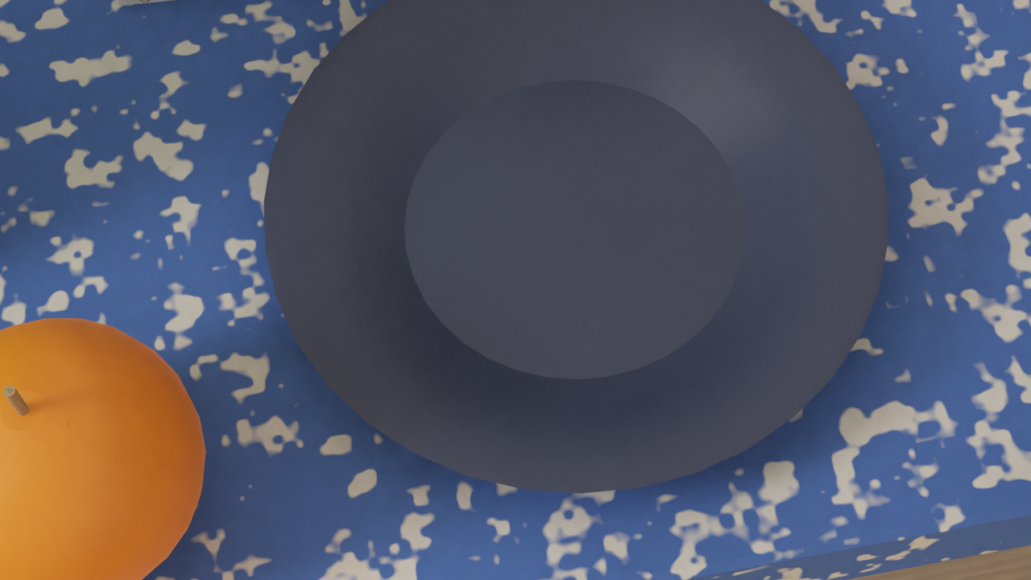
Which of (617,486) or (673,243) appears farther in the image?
(673,243)

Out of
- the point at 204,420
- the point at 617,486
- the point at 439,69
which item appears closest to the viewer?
the point at 617,486

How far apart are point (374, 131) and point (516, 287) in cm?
5.5

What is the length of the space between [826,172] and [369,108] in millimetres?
115

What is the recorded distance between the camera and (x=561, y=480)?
389mm

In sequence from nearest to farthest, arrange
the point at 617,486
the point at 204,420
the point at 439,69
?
the point at 617,486, the point at 204,420, the point at 439,69

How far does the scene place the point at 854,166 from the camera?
0.42 meters

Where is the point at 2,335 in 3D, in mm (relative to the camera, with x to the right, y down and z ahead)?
(-109, 10, 371)

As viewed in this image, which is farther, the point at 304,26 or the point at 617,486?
the point at 304,26

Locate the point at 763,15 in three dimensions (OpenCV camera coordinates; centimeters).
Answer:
(6.3, -7.0, 44.4)

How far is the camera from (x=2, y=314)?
0.43 m

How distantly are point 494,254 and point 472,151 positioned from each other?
0.03 meters

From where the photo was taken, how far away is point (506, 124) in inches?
17.56

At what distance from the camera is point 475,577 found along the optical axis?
15.63 inches

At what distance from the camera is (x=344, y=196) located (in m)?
0.43

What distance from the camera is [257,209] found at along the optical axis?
17.36 inches

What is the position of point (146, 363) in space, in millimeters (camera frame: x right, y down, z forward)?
(-79, 16, 372)

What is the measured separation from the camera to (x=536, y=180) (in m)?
0.44

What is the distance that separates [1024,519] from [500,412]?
0.409ft

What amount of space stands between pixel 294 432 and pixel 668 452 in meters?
0.09

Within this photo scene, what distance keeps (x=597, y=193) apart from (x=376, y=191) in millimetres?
55

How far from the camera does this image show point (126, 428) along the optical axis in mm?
359

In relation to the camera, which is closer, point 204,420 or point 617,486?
point 617,486
